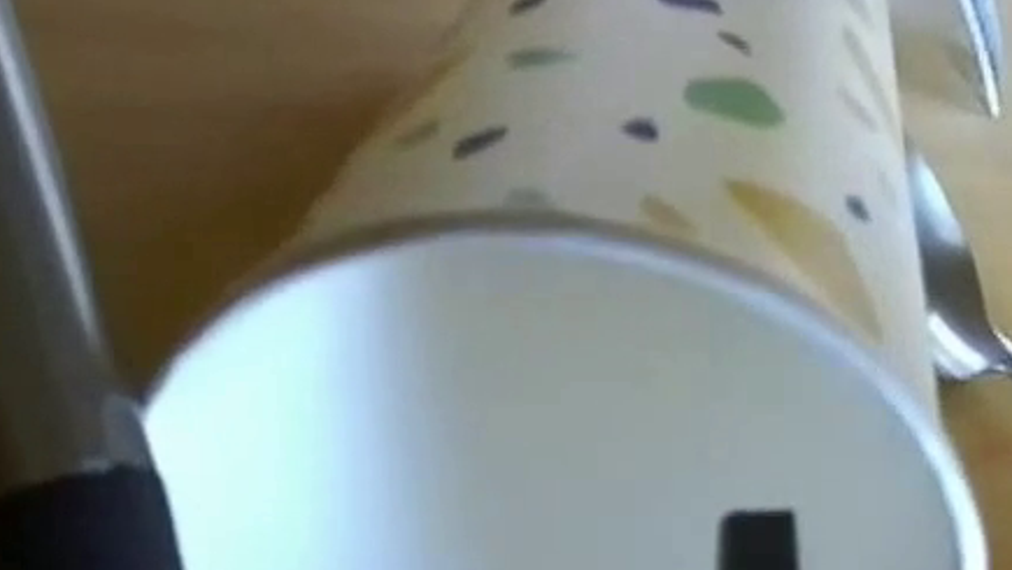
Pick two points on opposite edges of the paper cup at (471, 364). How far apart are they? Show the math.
Actual span ≈ 7.4 cm
Edges: (150, 424), (918, 282)
Span in the image = √((918 − 150)² + (424 − 282)²) = 781 px
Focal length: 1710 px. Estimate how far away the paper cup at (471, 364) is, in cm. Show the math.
Distance = focal length × actual span ÷ span in the image = 1710 × 7.4 ÷ 781 = 16.2 cm
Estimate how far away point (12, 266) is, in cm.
15.9
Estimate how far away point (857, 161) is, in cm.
17.1
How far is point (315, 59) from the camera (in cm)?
23.4
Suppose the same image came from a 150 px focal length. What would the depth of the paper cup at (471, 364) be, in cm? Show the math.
Distance = focal length × actual span ÷ span in the image = 150 × 7.4 ÷ 781 = 1.4 cm
